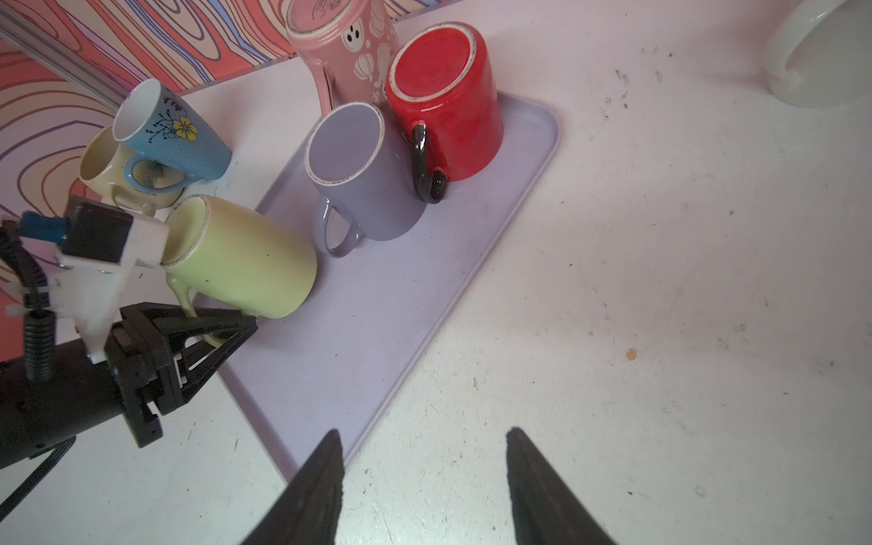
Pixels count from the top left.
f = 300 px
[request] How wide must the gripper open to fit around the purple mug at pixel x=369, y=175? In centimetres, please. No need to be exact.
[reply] Best guess: 8 cm.
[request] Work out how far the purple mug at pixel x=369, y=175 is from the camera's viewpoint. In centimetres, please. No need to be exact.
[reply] About 23 cm.
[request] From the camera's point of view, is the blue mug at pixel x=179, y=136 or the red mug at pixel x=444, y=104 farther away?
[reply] The blue mug is deeper.
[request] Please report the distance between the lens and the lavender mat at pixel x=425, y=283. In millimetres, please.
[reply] Roughly 275 mm.
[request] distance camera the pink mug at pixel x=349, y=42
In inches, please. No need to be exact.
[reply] Depth: 10 in.
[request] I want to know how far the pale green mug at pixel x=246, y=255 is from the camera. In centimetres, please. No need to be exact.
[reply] Approximately 25 cm.
